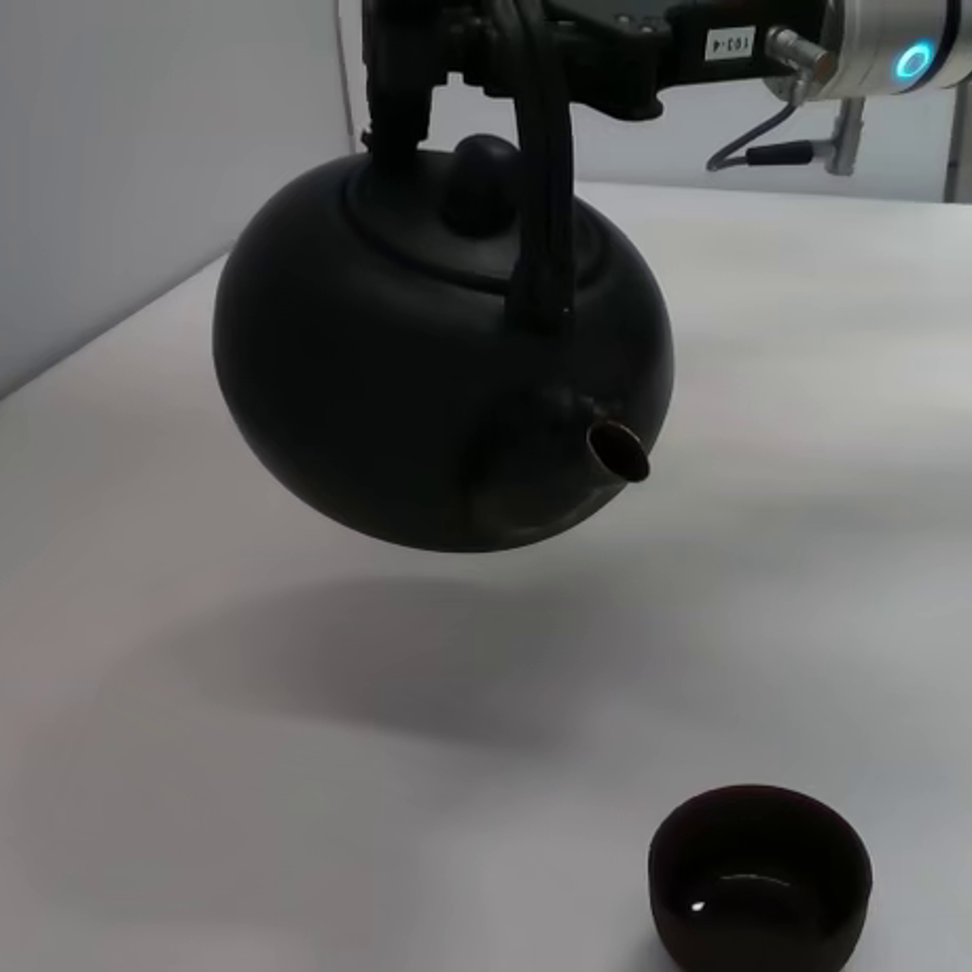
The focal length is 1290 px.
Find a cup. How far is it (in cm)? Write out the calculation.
Location: (761, 886)
Opposite edges: (649, 895), (869, 895)
Apparent span = 869 − 649 = 220 px
Real span ≈ 5.0 cm
Depth = focal length × real span ÷ apparent span = 1290 × 5.0 ÷ 220 = 29.3 cm
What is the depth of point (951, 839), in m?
0.345
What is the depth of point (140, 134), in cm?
66.6
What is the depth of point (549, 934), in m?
0.319
